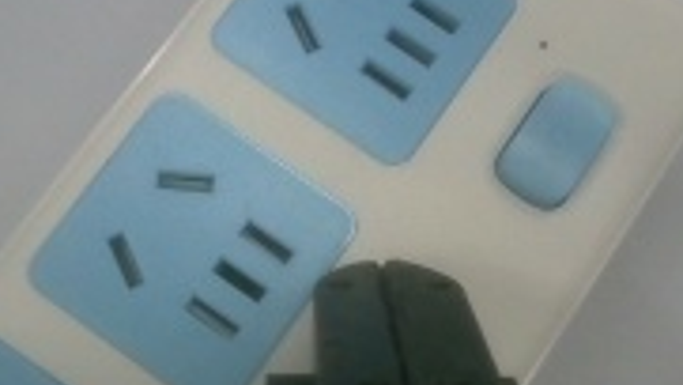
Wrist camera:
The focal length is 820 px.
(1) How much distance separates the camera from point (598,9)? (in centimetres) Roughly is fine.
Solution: Around 12 cm
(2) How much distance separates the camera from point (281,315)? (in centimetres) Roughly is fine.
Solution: Around 11 cm
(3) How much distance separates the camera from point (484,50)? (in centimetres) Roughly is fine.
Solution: Around 12 cm
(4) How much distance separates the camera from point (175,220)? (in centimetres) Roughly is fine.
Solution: Around 11 cm
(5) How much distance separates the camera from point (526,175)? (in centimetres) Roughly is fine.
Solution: Around 11 cm
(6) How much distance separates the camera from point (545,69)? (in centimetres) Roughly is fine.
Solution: Around 12 cm
